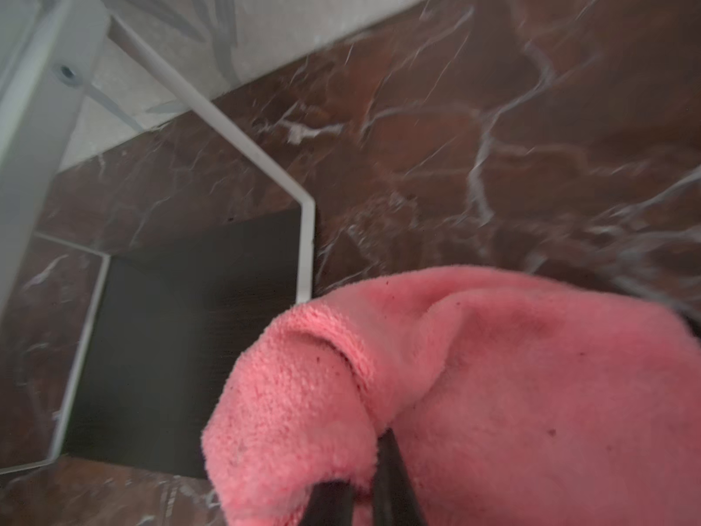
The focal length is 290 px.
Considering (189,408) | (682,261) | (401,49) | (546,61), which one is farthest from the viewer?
(401,49)

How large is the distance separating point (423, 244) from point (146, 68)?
181 mm

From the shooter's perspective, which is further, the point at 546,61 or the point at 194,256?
the point at 194,256

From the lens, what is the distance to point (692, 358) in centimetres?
11.8

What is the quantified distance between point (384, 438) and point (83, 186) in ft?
2.050

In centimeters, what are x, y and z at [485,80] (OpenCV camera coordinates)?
(10.8, -13.5, 23.2)

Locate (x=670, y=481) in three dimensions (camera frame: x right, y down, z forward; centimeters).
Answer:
(12.6, 8.0, 11.0)

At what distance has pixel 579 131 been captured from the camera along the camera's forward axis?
190 mm

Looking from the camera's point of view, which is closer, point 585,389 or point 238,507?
point 238,507

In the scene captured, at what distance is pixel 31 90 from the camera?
102 millimetres

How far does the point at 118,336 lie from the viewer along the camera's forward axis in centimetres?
32.6

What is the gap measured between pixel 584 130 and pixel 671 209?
0.067 metres

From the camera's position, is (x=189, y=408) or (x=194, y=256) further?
(x=194, y=256)

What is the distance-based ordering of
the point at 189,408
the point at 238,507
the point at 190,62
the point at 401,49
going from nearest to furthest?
the point at 238,507 < the point at 189,408 < the point at 401,49 < the point at 190,62

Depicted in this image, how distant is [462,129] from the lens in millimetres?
228

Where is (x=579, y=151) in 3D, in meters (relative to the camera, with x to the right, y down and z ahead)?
(0.150, -0.068, 0.187)

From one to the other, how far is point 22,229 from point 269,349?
0.282ft

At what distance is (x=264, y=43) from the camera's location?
0.367m

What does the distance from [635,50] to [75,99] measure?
31.0 cm

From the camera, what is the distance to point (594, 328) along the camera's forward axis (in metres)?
0.132

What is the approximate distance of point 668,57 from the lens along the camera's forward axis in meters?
0.180

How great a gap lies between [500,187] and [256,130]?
10.51 inches

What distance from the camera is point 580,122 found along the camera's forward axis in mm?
192
